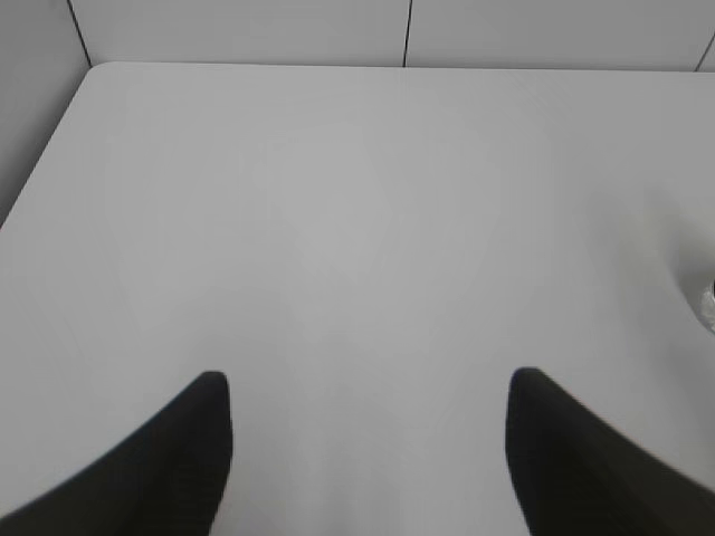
**Is it the case that pixel <381, 35> lies farther from the camera than pixel <106, 170>?**
Yep

**closer one? pixel <267, 170> / pixel <227, 31>**
pixel <267, 170>

**What depth would a depth sensor at the camera report for pixel <161, 271>? [millimetres] Number only.**
464

